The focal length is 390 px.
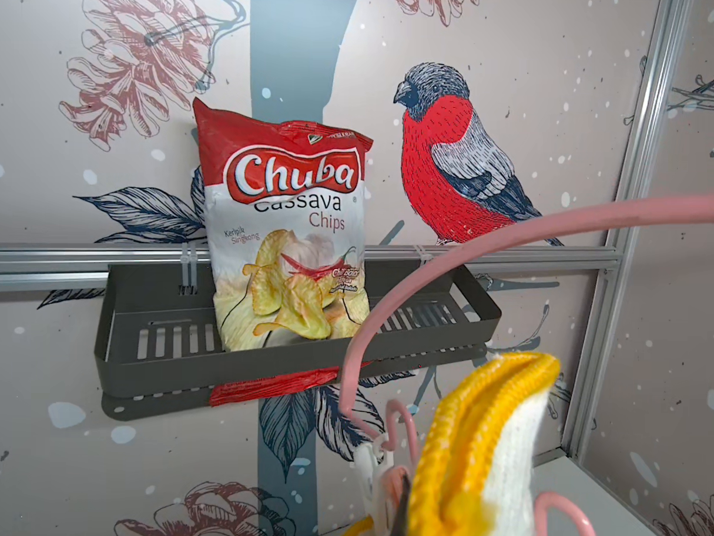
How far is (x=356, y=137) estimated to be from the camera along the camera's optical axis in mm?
445

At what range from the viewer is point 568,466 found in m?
0.757

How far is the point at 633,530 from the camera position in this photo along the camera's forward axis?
61.1cm

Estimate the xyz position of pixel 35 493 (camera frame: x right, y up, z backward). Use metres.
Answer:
(-0.351, -0.236, -0.507)

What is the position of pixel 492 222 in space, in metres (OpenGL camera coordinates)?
(0.229, 0.071, -0.639)

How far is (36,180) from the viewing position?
43.4cm

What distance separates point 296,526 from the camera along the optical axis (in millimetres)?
634

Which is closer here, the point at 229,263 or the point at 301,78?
the point at 229,263

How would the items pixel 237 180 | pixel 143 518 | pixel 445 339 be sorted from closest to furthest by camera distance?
pixel 237 180 → pixel 445 339 → pixel 143 518

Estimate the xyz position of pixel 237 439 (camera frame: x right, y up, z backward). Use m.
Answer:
(-0.159, -0.222, -0.582)

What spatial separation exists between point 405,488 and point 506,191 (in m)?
0.602

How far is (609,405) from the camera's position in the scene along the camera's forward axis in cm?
75.4

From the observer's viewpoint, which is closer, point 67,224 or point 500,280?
point 67,224

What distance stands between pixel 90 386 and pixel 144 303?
13.8 centimetres

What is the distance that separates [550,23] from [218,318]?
0.604 meters

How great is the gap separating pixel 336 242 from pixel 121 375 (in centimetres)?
20.0

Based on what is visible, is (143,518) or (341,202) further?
(143,518)

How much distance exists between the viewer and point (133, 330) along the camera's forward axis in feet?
1.401

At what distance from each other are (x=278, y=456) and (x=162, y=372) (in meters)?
0.327

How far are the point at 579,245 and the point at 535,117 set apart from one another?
25.4 centimetres

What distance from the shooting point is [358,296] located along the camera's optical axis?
1.483ft

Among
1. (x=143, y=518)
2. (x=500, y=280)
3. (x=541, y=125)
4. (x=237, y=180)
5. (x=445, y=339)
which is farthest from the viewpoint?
(x=500, y=280)

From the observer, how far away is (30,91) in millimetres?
416
